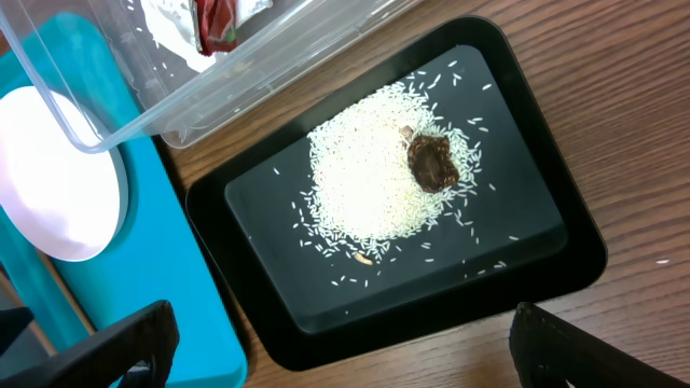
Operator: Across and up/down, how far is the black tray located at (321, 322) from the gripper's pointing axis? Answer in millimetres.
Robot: 20 millimetres to the left, 179 millimetres down
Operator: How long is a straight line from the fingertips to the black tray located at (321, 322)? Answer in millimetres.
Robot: 253 millimetres
